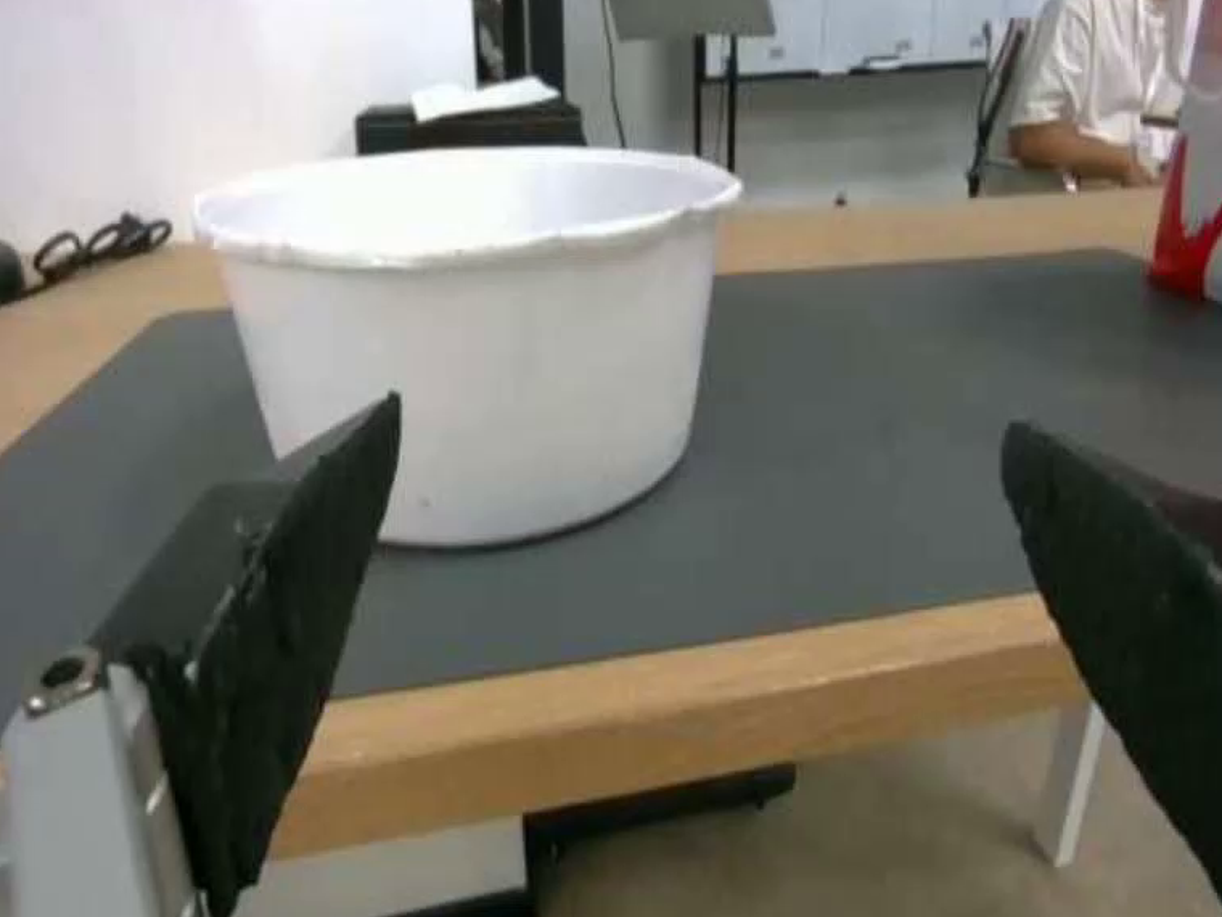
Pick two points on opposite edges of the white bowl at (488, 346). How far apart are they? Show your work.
Actual size ≈ 18.3 cm
Edge pixels: (247, 353), (703, 340)
Size in pixels = √((703 - 247)² + (353 - 340)²) = 456 px
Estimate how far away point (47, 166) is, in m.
0.75
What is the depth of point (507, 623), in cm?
28.0
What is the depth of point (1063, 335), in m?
0.52
